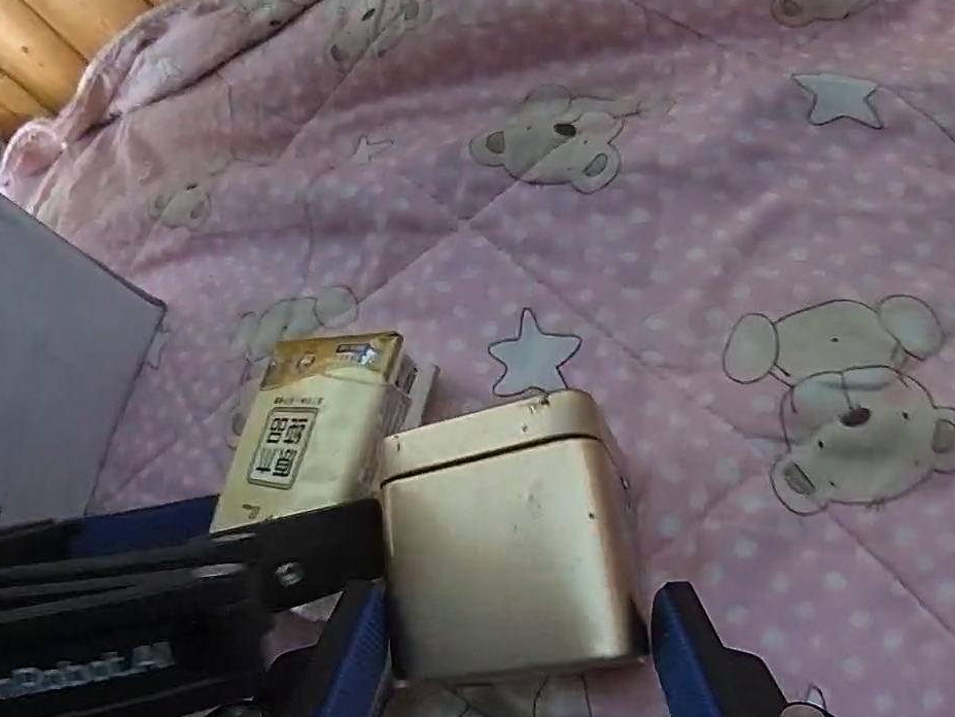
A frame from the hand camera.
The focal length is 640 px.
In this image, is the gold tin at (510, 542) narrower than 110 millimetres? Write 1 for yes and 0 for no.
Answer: 1
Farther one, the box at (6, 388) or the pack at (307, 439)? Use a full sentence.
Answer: Of the box at (6, 388) and the pack at (307, 439), the one sitting further away is the box.
